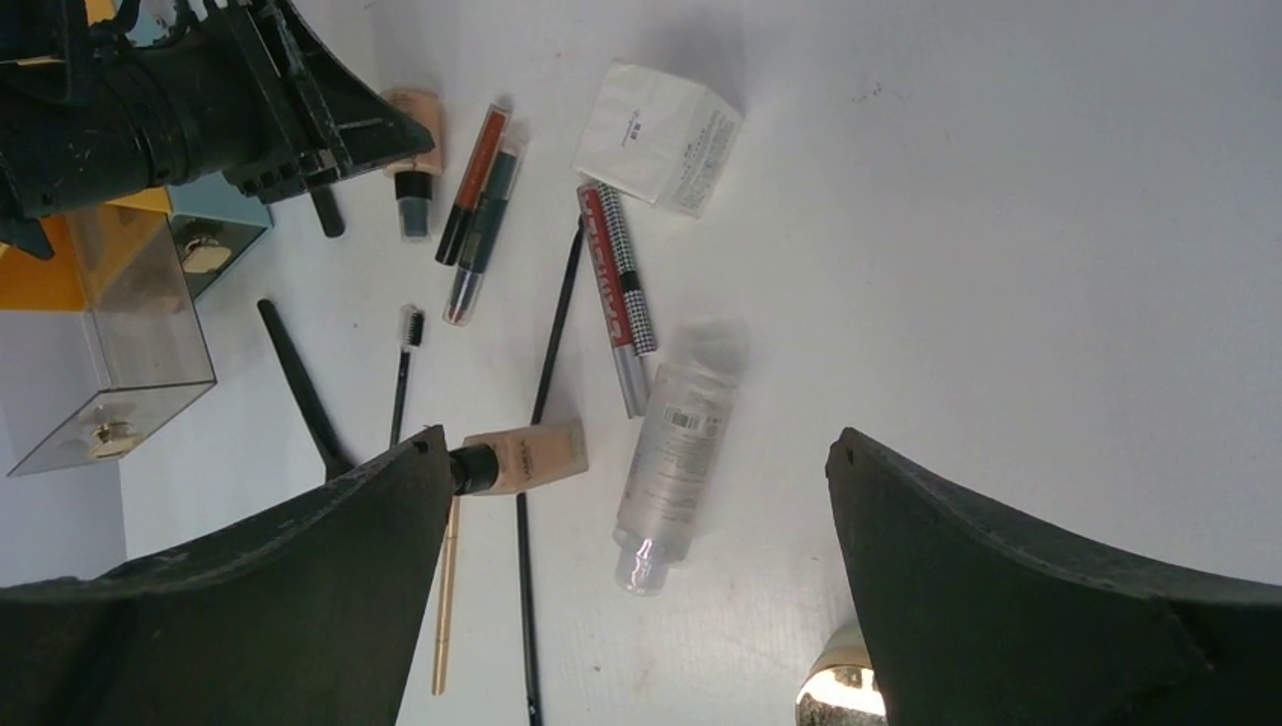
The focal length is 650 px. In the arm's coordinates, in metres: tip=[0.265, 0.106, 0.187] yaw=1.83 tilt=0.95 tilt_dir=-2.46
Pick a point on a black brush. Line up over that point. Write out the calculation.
Black brush: at (411, 316)
Where the gripper would land: (834, 379)
Offset right in the picture ~ -0.281 m
Offset up in the picture ~ 0.032 m
Picture right, in the arm's axes = (cos(yaw), sin(yaw)) = (cos(1.83), sin(1.83)) = (-0.256, 0.967)
Picture up, in the arm's axes = (-sin(yaw), cos(yaw)) = (-0.967, -0.256)
Move = offset right * picture right + offset up * picture up = -0.281 * (-0.256, 0.967) + 0.032 * (-0.967, -0.256) = (0.041, -0.280) m
Target = tip + move = (0.265, 0.106) + (0.041, -0.280) = (0.306, -0.174) m
Distance to move = sqrt(0.041**2 + (-0.280)**2) = 0.283 m
Lined up before moving (within 0.02 m)? 0.283 >= 0.02, so no
